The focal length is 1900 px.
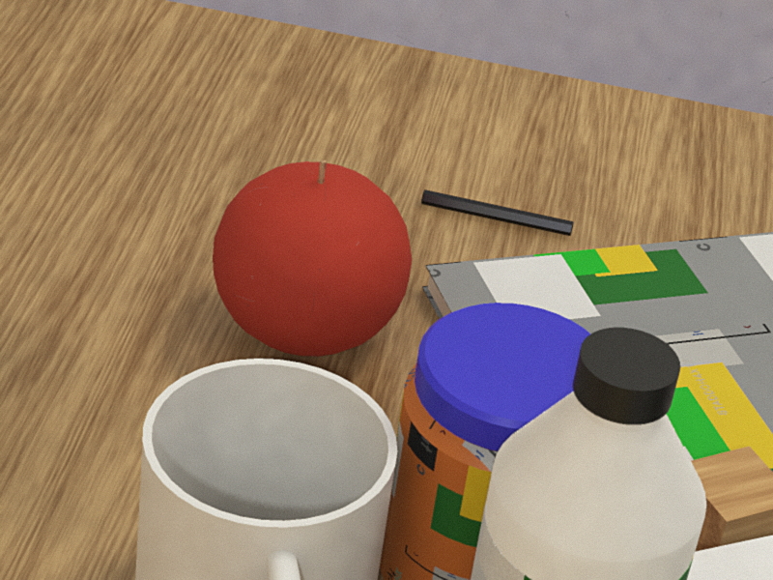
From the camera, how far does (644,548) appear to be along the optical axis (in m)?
0.565

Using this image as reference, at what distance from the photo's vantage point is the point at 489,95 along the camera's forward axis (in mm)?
1010

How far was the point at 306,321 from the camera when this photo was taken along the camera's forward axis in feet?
2.528

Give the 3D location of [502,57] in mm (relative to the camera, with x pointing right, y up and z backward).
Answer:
(71, 143, -1166)

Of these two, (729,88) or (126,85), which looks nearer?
(126,85)

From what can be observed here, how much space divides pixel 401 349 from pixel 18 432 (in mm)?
171

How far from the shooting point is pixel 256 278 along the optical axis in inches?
30.26

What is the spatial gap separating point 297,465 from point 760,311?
0.257 metres

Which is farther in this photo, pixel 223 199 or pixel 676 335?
pixel 223 199

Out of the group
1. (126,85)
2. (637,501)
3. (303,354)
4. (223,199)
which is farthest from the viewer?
(126,85)

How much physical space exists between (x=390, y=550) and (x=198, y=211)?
0.842 feet

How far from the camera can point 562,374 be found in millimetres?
652

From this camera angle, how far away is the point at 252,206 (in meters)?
0.777

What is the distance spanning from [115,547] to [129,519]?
16 millimetres

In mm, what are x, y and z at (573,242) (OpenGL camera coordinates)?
(89, 23, -906)

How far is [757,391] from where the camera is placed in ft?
2.644

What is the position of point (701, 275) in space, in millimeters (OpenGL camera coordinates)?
(144, 7, -872)

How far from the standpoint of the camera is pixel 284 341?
782 mm

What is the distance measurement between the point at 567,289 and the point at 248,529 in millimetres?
281

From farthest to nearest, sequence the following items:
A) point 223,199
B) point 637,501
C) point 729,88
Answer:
point 729,88 > point 223,199 > point 637,501

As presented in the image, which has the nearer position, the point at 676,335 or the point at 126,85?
the point at 676,335

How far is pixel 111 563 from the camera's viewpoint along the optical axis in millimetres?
700

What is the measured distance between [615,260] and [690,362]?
7.6cm
